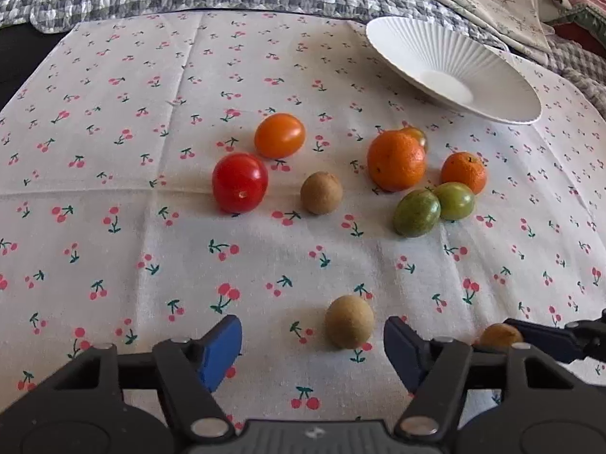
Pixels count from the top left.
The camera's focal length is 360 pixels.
- Which sits closer to the frame's left border: the small brown round fruit at pixel (350, 322) or the red tomato at pixel (240, 183)?
- the red tomato
- If the robot collected items in top-down order as shown in the photo, which of the orange tomato at pixel (279, 136) or the small brown round fruit at pixel (350, 322) would be collected earlier?
- the orange tomato
- Would the centre of the photo get closer to the white ribbed plate at pixel (451, 67) if the white ribbed plate at pixel (451, 67) were nudged slightly leftward?
- yes
- Which way does the cherry-print cloth at pixel (128, 204) travel if it's shoved outward, away from the photo's middle, left or right?
- left
